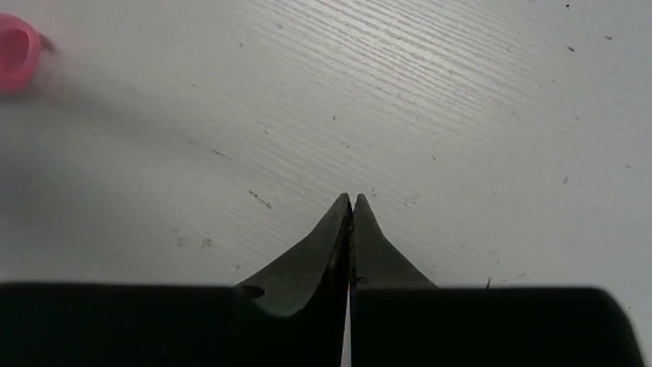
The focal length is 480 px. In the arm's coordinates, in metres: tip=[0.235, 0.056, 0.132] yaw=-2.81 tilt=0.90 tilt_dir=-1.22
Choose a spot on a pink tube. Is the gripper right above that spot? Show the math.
Pink tube: at (11, 40)
Spot straight below the gripper: (367, 183)
Gap right in the picture ≈ -0.189 m
Gap up in the picture ≈ 0.076 m
Picture right, in the arm's axes = (cos(yaw), sin(yaw)) = (cos(-2.81), sin(-2.81)) = (-0.946, -0.326)
Picture up, in the arm's axes = (-sin(yaw), cos(yaw)) = (0.326, -0.946)
Move = gap right · picture right + gap up · picture up = -0.189 · (-0.946, -0.326) + 0.076 · (0.326, -0.946) = (0.204, -0.010) m
New position = tip + move = (0.235, 0.056) + (0.204, -0.010) = (0.439, 0.046) m
Length of the move = √(0.204² + (-0.010)²) = 0.204 m
Lined up (within 0.02 m)? 0.204 ≥ 0.02, so no
